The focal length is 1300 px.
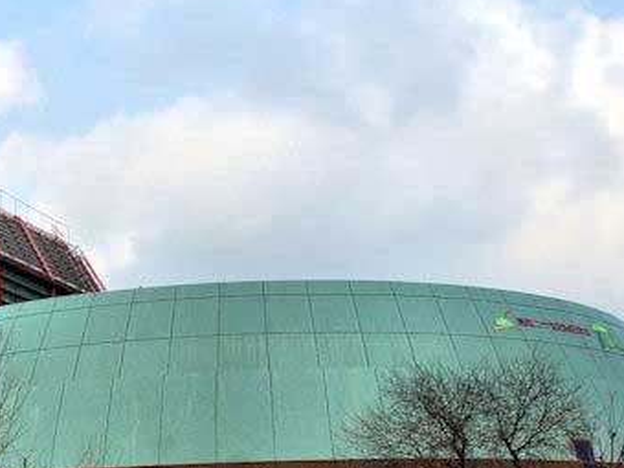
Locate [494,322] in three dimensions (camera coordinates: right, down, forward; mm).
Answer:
(6977, 3440, 51583)

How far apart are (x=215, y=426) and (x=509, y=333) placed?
40.7 feet

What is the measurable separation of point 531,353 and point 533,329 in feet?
6.04

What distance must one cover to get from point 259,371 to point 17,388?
9.14 meters

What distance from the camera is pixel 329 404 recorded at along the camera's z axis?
46987 millimetres

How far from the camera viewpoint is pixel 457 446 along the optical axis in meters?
42.3

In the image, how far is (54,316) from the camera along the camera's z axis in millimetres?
51708

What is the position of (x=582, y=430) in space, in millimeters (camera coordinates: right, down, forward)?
(9171, 6755, 45884)

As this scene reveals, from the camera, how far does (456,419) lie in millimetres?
42783

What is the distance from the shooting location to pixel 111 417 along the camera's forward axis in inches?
1848

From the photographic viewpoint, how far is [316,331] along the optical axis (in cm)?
4963

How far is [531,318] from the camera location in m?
52.7

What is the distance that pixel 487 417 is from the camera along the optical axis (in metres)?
44.0

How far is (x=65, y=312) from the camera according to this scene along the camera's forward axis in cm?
5169

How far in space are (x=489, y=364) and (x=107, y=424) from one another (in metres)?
14.2

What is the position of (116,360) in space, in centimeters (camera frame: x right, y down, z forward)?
(-741, 482, 4892)
